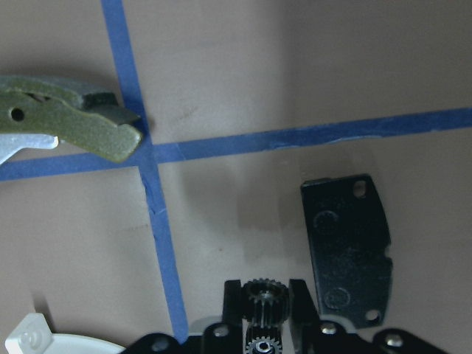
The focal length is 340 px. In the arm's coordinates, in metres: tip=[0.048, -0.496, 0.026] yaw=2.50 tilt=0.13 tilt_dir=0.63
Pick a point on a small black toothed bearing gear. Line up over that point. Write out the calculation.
Small black toothed bearing gear: pixel (266, 310)
Going straight down, the gripper lands at: (264, 300)
Error right in the image: about 0.000 m
Error up in the image: about -0.002 m
Image right, in the arm's axes = (cos(yaw), sin(yaw)) = (cos(2.50), sin(2.50)) = (-0.801, 0.598)
Image up, in the arm's axes = (-sin(yaw), cos(yaw)) = (-0.598, -0.801)
Move = error right * image right + error up * image up = 0.000 * (-0.801, 0.598) + (-0.002) * (-0.598, -0.801) = (0.001, 0.002) m
Goal = tip + move = (0.048, -0.496) + (0.001, 0.002) = (0.049, -0.494) m
Length of the move = sqrt(0.001^2 + 0.002^2) = 0.002 m
Lined up already (within 0.02 m)? 0.002 < 0.02, so yes
